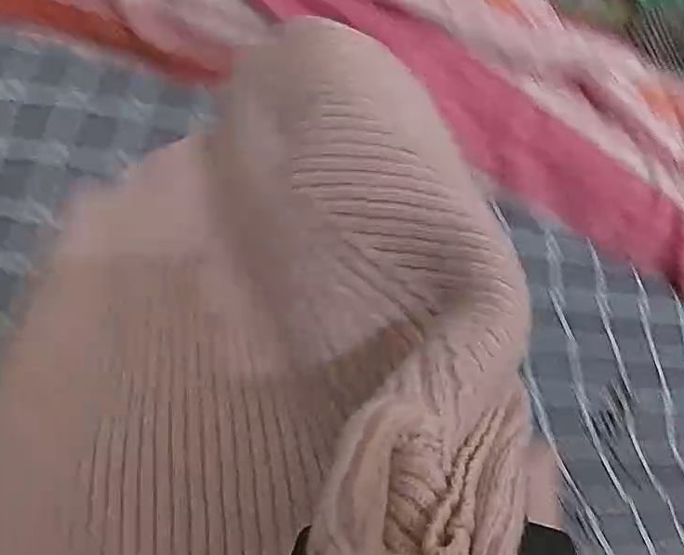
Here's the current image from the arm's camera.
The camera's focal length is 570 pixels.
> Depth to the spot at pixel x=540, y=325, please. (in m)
0.364 meters
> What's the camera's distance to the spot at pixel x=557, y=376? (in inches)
13.6 inches
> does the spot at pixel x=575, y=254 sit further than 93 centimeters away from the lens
no
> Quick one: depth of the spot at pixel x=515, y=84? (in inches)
15.4 inches
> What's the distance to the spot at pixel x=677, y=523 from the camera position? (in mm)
285 millimeters
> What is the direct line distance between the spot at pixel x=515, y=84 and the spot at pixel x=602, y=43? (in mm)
156 millimeters
